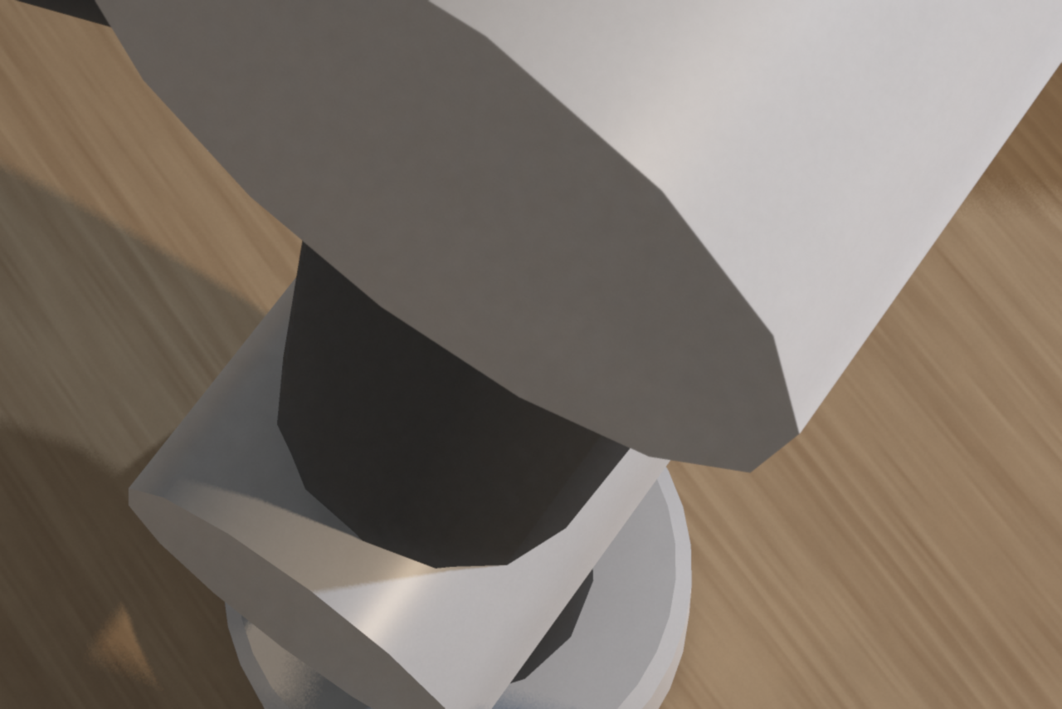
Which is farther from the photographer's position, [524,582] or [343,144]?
[524,582]

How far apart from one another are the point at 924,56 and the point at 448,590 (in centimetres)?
28.3

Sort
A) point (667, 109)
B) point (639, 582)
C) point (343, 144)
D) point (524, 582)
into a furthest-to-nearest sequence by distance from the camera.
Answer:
point (639, 582), point (524, 582), point (343, 144), point (667, 109)

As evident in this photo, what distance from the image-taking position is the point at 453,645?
0.51 meters

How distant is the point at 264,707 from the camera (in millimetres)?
631

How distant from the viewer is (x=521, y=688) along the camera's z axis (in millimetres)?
618

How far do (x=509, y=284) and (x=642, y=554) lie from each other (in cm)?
37.3

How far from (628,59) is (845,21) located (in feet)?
0.07

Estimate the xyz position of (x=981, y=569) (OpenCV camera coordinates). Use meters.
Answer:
(0.117, 0.056, 0.661)

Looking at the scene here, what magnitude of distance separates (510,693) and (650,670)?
3.5cm

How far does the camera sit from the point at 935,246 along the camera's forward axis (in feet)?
2.28

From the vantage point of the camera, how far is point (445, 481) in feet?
1.40

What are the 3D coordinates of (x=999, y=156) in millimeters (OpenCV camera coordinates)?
(130, -55, 705)

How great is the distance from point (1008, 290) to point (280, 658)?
223 millimetres

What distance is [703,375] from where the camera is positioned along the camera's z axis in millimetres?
249

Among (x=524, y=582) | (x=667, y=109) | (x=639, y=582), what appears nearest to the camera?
(x=667, y=109)

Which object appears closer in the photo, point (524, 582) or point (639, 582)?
point (524, 582)

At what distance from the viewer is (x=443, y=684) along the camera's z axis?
1.658ft

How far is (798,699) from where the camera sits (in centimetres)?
65.0

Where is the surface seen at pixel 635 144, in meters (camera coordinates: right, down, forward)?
(0.009, -0.018, 0.216)

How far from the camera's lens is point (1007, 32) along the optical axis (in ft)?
0.79

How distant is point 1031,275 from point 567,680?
17.8 centimetres
